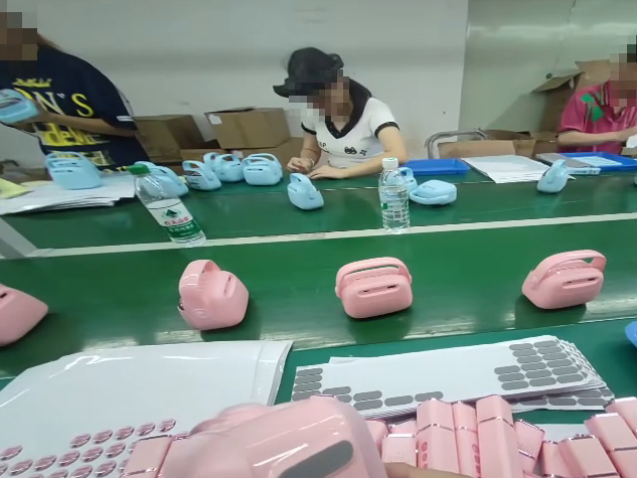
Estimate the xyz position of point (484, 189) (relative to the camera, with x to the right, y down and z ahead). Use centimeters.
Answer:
(50.9, -21.1, 90.9)

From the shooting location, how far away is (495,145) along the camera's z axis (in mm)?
1763

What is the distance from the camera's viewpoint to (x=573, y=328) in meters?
0.38

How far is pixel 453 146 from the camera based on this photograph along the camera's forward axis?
197.2 cm

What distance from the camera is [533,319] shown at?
1.389 ft

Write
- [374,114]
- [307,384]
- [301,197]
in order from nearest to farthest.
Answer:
[307,384], [301,197], [374,114]

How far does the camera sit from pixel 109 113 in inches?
58.76

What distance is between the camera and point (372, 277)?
17.87 inches

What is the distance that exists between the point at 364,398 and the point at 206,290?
0.30 metres

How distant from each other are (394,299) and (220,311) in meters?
0.25

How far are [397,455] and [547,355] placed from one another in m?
0.23

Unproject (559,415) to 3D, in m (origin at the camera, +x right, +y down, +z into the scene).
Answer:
(0.257, 0.256, 0.255)

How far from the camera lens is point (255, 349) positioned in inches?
16.96

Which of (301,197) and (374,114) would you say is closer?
(301,197)

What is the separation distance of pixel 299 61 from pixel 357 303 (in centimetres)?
112.0

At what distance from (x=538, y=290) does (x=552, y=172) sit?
0.70 m

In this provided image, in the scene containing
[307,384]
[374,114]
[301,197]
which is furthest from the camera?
[374,114]

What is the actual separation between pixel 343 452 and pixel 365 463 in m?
0.01

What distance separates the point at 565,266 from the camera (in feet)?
1.22

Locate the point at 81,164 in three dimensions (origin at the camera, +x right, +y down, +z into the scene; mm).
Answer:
(-747, -308, 1375)

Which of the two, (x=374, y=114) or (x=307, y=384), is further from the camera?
(x=374, y=114)

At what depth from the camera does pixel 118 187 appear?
1.37 metres
